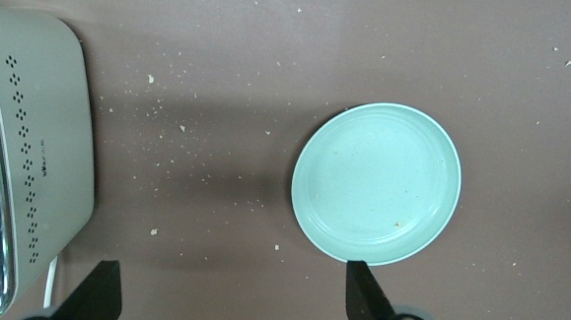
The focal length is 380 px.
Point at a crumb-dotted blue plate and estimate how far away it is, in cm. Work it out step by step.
Pixel: (377, 176)
Opposite edges: (292, 184), (460, 184)
Size in pixels = 460 - 292 = 168 px
True size ≈ 20.2 cm
Depth = focal length × true size / size in pixels = 380 × 20.2 / 168 = 45.7 cm
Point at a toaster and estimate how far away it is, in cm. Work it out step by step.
Pixel: (17, 140)
Opposite edges: (16, 9), (16, 298)
Size in pixels = 298 - 9 = 289 px
True size ≈ 23.3 cm
Depth = focal length × true size / size in pixels = 380 × 23.3 / 289 = 30.6 cm
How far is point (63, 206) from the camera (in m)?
0.356
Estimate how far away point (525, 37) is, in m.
0.438
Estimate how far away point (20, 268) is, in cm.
28.8
